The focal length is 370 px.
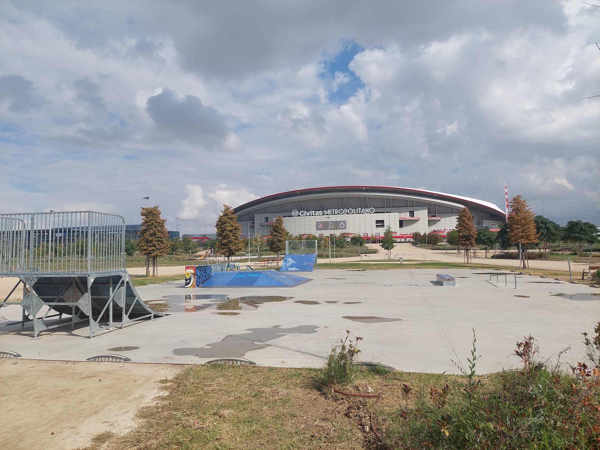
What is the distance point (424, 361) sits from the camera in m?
6.54

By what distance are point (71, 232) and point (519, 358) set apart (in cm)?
1022

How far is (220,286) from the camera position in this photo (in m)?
20.5

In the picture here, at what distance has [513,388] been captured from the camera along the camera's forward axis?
376 cm

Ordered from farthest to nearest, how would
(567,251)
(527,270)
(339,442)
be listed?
(567,251)
(527,270)
(339,442)

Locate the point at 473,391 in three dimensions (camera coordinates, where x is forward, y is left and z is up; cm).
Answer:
(352, -165, -158)

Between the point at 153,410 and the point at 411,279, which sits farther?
the point at 411,279

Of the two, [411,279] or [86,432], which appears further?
[411,279]

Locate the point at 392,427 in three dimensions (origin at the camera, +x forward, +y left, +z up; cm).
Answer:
(382, -96, -210)

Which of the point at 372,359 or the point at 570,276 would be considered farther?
the point at 570,276

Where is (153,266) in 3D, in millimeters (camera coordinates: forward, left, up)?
(34562, 13654, -3879)

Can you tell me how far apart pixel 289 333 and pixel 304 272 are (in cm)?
2193

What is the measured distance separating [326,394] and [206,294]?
1305 cm

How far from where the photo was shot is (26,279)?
9250mm

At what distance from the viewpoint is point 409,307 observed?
1246 cm

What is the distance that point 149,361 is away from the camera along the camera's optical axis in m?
7.00

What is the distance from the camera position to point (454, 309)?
12.0 metres

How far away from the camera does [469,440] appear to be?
3.08 metres

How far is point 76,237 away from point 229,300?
7047 mm

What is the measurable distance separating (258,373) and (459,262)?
42.2 meters

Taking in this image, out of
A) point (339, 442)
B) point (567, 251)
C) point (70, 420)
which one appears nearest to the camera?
point (339, 442)

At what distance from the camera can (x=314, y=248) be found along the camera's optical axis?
145 feet

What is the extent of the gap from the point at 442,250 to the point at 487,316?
71945mm
